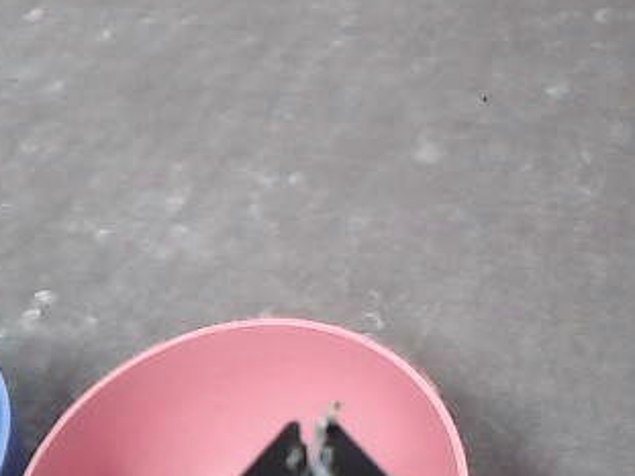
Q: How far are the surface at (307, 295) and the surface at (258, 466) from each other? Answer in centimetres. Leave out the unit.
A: 33.8
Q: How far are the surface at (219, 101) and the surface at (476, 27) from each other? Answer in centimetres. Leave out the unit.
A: 17.2
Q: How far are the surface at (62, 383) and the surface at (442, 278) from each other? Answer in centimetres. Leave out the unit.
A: 18.7
